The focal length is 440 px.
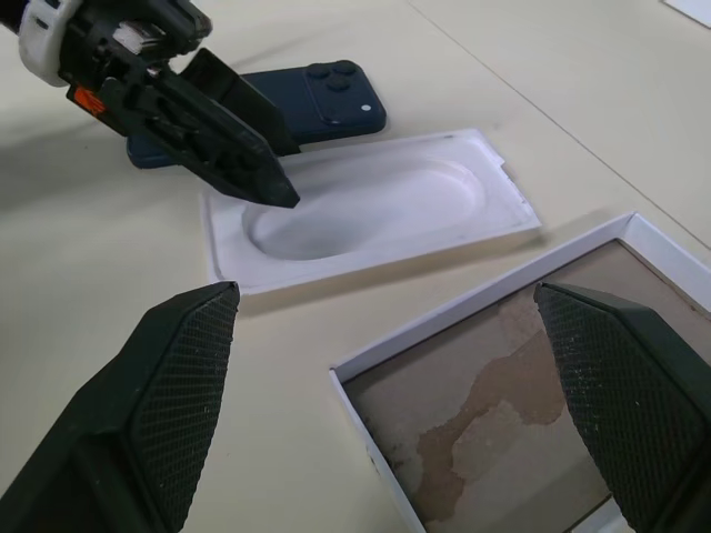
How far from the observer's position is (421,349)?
0.643 feet

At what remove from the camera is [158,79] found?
0.162m

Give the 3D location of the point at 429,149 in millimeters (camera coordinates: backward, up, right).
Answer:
(-275, 73, 50)

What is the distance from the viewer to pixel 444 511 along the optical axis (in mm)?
157

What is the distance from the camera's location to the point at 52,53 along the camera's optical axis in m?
0.166

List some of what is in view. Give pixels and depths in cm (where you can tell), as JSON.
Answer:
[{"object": "thin insert tray", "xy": [367, 207], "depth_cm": 25.2}, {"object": "white box", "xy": [522, 412], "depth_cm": 18.0}, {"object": "phone", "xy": [291, 98]}]

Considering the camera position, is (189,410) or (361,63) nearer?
(189,410)

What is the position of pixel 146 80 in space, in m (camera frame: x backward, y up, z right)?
(-0.163, 0.070, -0.076)

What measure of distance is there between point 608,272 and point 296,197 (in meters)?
0.164

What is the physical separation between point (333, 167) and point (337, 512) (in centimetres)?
18.4

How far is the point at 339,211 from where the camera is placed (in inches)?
9.79

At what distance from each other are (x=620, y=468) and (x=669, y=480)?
11 millimetres

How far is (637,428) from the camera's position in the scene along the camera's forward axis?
68 mm

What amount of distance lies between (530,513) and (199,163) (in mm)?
186

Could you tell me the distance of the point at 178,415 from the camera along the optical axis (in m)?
0.067

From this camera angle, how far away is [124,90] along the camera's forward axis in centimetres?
16.6

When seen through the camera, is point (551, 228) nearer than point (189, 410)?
No

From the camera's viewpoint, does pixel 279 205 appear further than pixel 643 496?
Yes
